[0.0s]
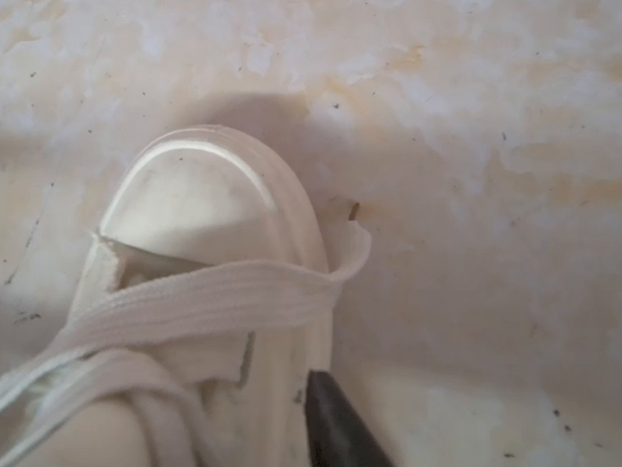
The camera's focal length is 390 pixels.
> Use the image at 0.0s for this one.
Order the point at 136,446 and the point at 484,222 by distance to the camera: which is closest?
The point at 136,446
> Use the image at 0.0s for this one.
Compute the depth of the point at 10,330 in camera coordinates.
184 mm
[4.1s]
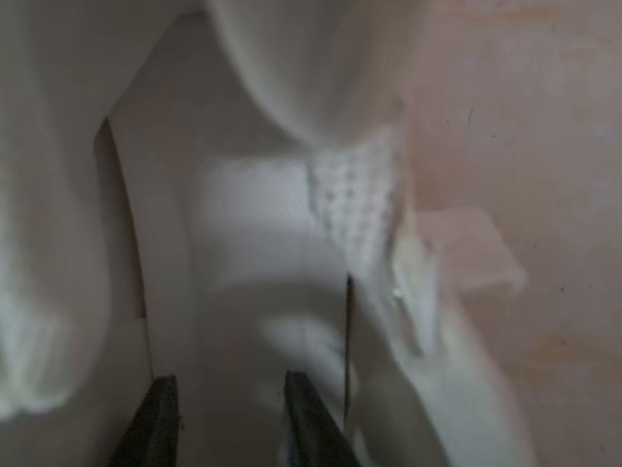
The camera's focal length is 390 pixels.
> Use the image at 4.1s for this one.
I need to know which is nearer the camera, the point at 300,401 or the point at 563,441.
The point at 300,401
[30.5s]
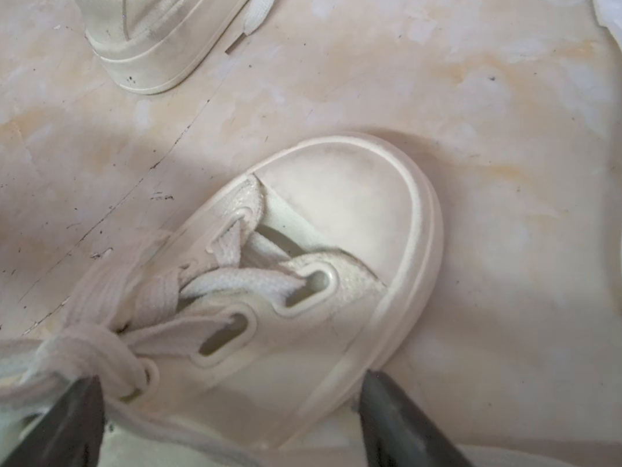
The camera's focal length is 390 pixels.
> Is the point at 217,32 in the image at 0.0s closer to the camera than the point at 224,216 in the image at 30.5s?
Nope
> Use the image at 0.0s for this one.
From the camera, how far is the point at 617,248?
182 mm
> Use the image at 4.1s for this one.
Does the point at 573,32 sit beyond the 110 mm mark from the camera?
Yep
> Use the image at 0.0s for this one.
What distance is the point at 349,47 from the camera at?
198 mm
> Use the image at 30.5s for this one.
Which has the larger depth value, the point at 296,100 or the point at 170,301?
The point at 296,100
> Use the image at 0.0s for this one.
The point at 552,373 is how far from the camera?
177 mm
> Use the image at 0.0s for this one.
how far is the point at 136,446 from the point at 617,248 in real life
186 mm
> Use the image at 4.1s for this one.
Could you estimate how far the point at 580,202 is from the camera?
171 mm
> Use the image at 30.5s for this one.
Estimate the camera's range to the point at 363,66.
232 mm
